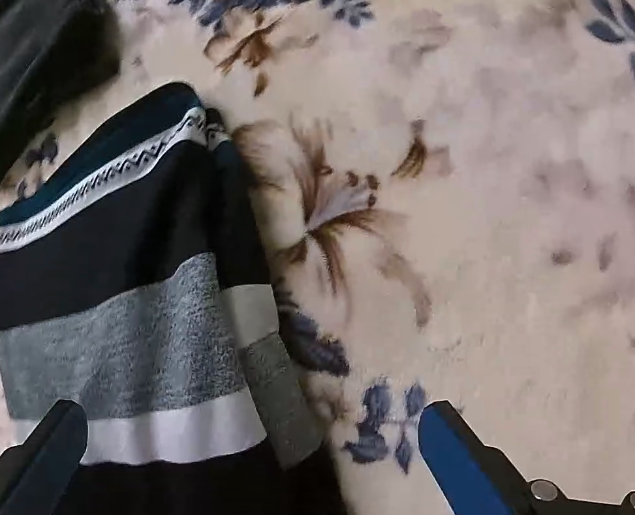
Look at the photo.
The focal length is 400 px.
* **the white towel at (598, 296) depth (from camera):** no white towel in view
